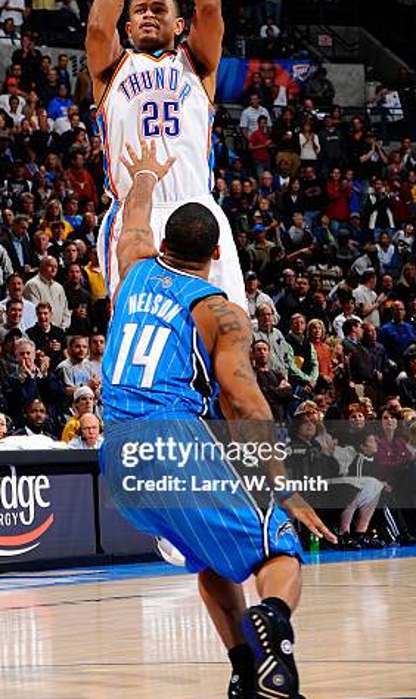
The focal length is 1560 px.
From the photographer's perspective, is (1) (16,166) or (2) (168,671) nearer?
(2) (168,671)

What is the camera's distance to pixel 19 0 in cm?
2271

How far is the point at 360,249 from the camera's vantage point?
20.8 m

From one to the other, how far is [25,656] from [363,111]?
19861 millimetres

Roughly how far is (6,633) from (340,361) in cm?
908

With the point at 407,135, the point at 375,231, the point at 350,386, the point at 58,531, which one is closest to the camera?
the point at 58,531

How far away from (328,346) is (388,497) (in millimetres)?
2134

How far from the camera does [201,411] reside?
5.42 meters

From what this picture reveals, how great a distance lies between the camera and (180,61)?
25.1 feet

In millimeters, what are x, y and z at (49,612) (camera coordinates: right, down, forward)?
(-978, 1618, 9633)

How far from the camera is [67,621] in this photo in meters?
9.09

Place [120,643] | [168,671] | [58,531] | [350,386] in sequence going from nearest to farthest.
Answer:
[168,671] → [120,643] → [58,531] → [350,386]

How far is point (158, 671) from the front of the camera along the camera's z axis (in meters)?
6.68

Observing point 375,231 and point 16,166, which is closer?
point 16,166

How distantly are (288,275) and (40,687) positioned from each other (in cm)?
1225

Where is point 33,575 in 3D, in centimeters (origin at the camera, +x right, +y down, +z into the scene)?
(-143, 185, 1279)

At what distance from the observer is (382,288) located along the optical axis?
19538 mm

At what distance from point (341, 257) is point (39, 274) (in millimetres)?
5813

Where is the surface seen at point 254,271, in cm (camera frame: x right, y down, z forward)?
(55, -93, 1852)

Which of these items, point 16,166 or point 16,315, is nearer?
point 16,315

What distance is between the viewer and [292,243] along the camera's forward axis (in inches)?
780

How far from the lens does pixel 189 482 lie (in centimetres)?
523

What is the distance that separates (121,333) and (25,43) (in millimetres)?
16354
